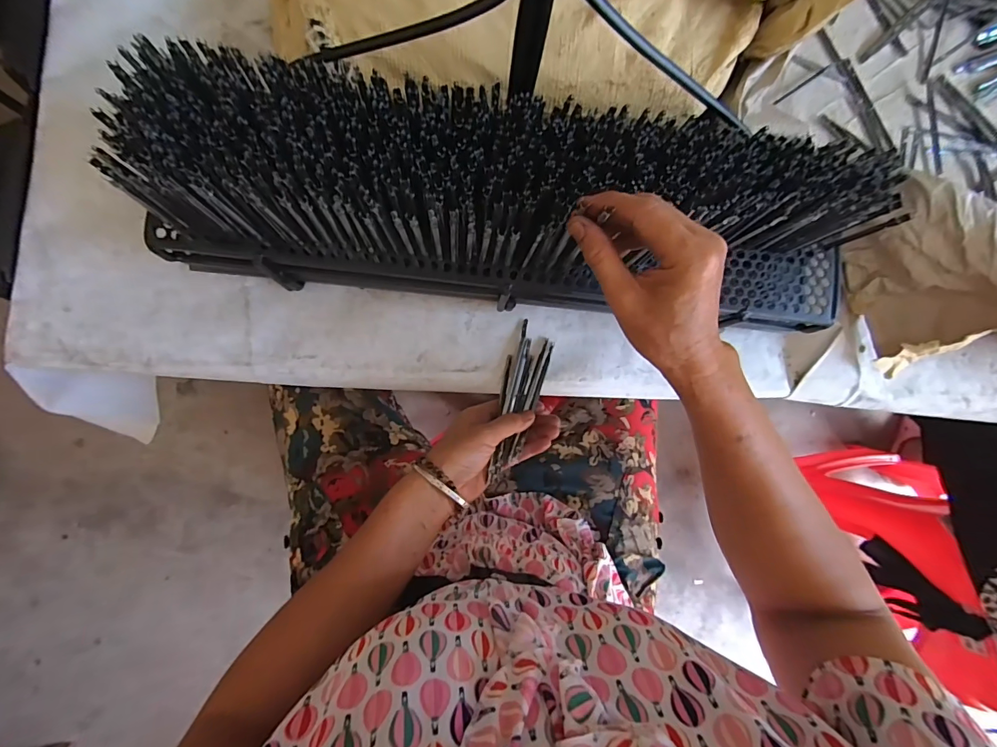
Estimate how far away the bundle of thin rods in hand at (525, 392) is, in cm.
42.5
